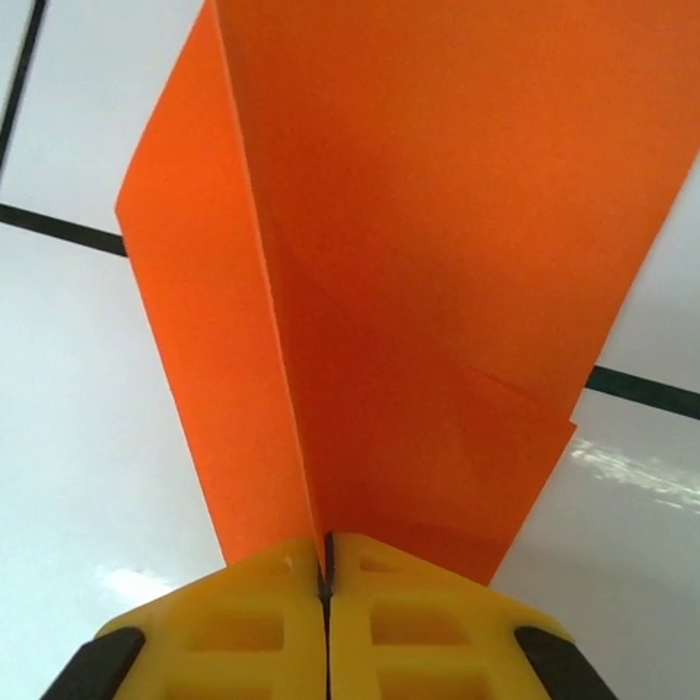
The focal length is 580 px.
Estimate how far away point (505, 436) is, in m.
0.095
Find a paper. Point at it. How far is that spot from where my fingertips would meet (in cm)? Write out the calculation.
Where the fingertips would meet: pixel (327, 568), depth ≈ 9.3 cm
Paper: pixel (432, 263), depth ≈ 9.8 cm
Forward = object depth - fingertip depth = 9.8 - 9.3 = 0.5 cm
Right of the fingertips ≈ 1.8 cm
Down from the fingertips ≈ -5.0 cm
Straight-line distance = √(forward² + right² + down²) = √(0.5² + 1.8² + (-5.0)²) = 5.3 cm
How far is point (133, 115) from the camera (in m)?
0.116
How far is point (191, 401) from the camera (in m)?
0.110
